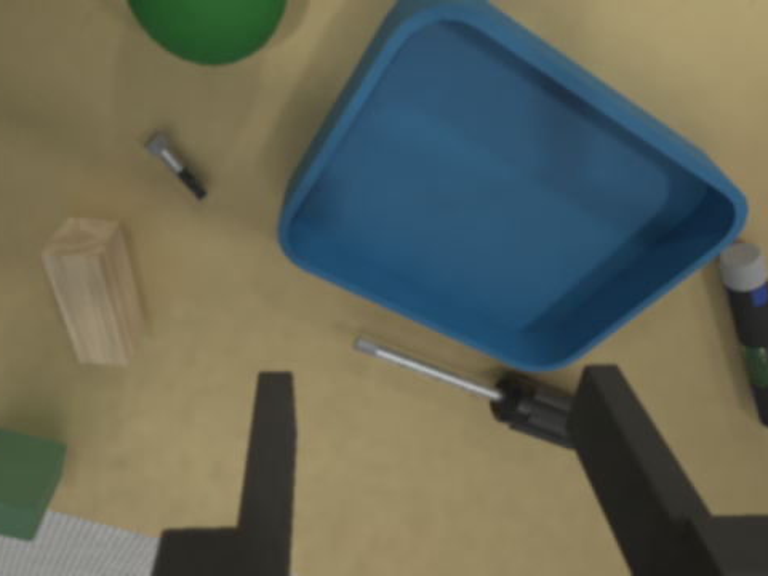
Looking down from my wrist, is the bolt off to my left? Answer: yes
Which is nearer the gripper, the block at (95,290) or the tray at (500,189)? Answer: the tray
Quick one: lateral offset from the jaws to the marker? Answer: 15.2 cm to the right
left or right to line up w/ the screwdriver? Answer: right
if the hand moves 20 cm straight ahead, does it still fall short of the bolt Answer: no
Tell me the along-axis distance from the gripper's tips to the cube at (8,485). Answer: about 10.2 cm
